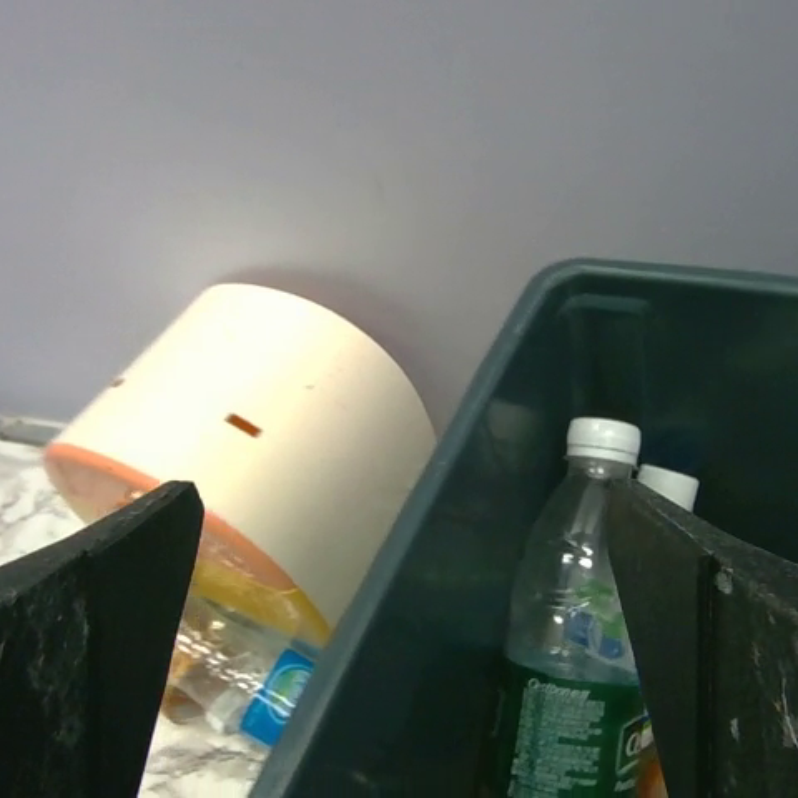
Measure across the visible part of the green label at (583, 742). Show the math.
Real span ≈ 5.8 cm
Edges: (498, 728), (640, 752)
Span in pixels = √((640 - 498)² + (752 - 728)²) = 144 px
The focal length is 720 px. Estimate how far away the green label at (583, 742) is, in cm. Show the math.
Depth = focal length × real span / span in pixels = 720 × 5.8 / 144 = 29.0 cm
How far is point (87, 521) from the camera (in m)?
0.520
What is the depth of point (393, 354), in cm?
55.1
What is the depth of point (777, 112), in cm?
32.9
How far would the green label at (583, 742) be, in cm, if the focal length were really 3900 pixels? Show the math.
Depth = focal length × real span / span in pixels = 3900 × 5.8 / 144 = 157.1 cm
